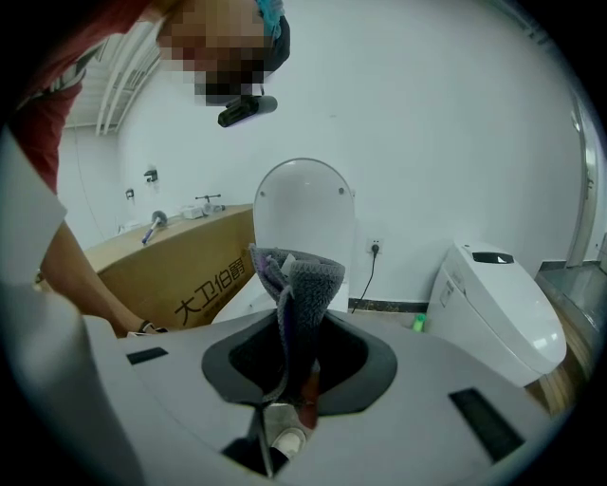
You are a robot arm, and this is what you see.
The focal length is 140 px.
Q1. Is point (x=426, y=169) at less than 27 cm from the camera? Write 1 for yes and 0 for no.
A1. 0

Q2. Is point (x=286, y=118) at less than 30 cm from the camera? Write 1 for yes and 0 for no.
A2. 0

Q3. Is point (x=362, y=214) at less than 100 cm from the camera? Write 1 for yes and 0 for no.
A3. 1

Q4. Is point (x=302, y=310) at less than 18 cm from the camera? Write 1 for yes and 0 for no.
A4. 1

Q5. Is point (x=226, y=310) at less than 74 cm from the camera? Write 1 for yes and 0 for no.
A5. 1

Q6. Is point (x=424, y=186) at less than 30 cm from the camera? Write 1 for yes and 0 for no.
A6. 0

